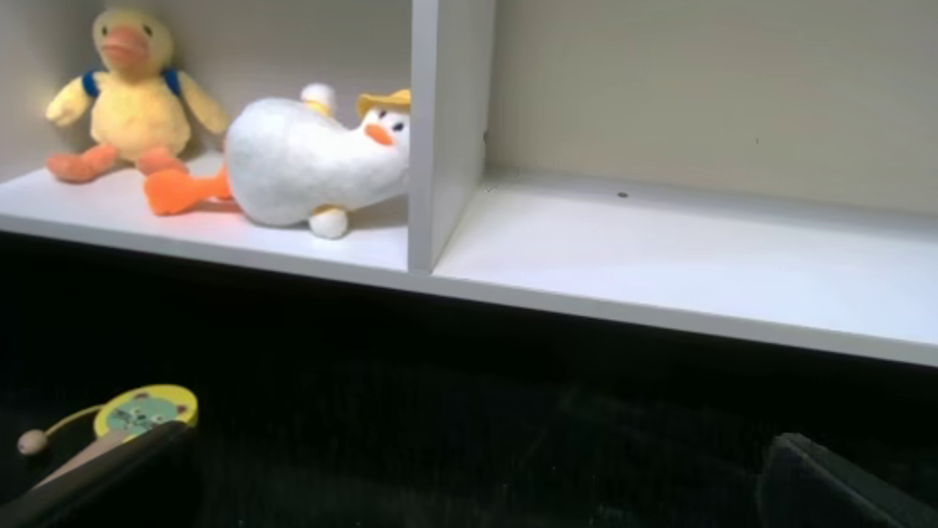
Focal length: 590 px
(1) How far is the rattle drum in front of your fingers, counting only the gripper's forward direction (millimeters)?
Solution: 162mm
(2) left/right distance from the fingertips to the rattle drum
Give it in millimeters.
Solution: 203mm to the left
